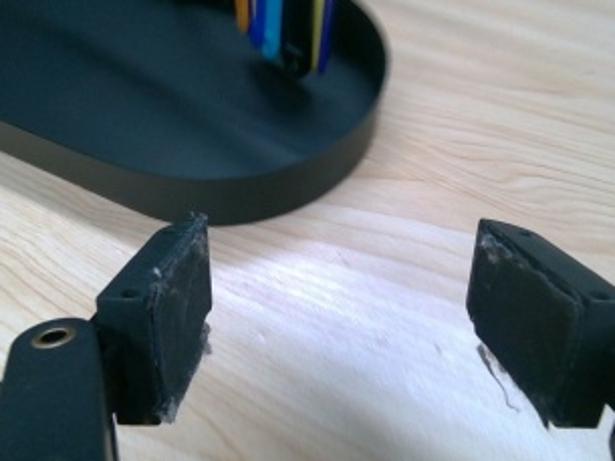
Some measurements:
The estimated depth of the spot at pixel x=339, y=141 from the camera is 0.168 m.
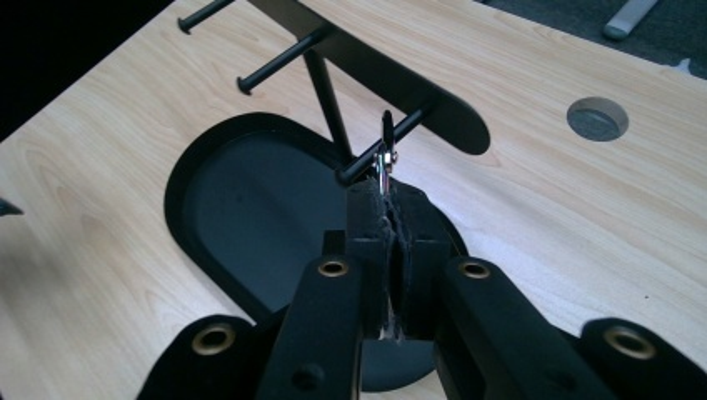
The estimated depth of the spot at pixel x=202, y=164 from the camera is 0.371 m.
